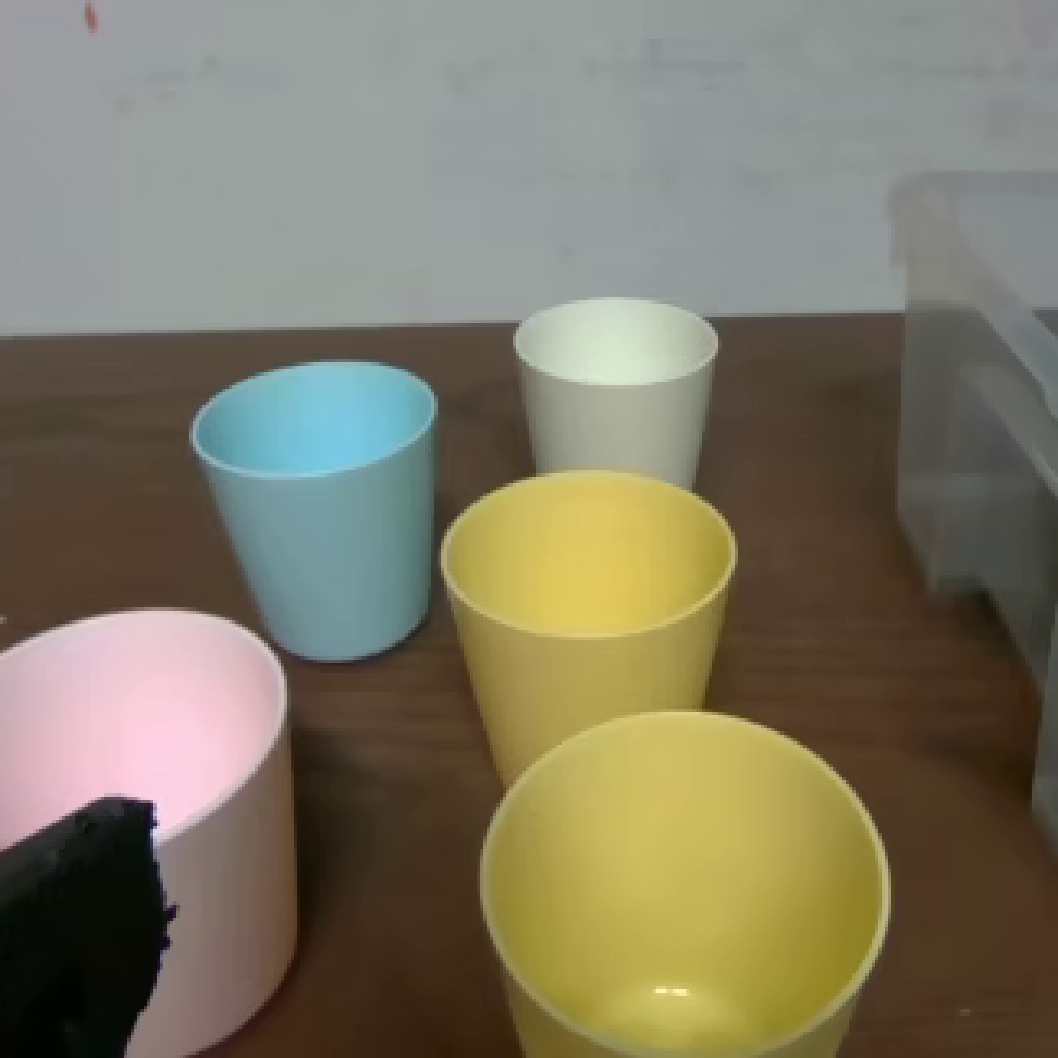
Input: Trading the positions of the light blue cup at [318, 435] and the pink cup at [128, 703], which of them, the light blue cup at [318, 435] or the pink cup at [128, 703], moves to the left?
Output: the light blue cup
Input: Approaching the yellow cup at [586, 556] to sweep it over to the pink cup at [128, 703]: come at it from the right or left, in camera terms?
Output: right
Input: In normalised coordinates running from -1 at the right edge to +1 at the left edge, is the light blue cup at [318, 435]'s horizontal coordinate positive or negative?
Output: positive
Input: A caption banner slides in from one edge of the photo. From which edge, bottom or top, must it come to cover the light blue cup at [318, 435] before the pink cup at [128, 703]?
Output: top
